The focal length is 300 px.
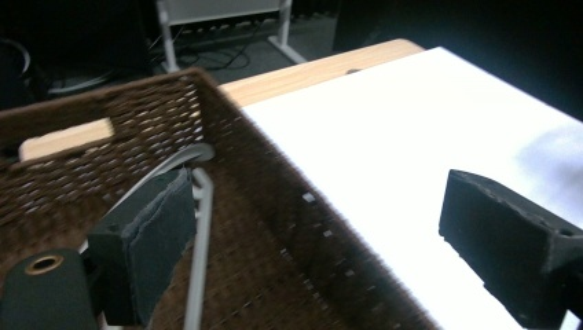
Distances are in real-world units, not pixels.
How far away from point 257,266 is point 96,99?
0.676 feet

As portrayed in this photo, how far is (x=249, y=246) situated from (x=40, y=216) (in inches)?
8.18

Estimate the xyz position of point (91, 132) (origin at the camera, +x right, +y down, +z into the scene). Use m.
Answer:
(-0.274, -0.045, 0.405)

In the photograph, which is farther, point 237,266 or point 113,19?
point 113,19

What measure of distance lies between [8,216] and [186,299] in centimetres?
18.4

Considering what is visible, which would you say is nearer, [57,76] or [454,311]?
[454,311]

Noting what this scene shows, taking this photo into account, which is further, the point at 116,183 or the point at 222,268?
the point at 116,183

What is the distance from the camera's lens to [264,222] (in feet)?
1.03

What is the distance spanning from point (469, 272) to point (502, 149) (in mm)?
251

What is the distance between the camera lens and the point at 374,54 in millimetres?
692

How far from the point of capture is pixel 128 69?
149.8cm

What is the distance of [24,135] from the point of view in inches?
9.42

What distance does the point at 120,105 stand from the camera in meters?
0.27

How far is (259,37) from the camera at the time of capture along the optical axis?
224.3 cm

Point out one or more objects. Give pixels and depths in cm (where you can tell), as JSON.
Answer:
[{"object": "hanger", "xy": [200, 227]}, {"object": "basket", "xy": [289, 227], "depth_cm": 26.6}, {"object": "white table", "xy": [413, 138], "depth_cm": 46.2}]

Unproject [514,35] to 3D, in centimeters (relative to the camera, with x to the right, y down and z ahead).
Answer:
(62.4, -36.4, 82.7)

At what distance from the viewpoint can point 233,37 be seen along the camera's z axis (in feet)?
7.20

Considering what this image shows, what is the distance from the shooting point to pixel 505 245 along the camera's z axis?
7.1 cm
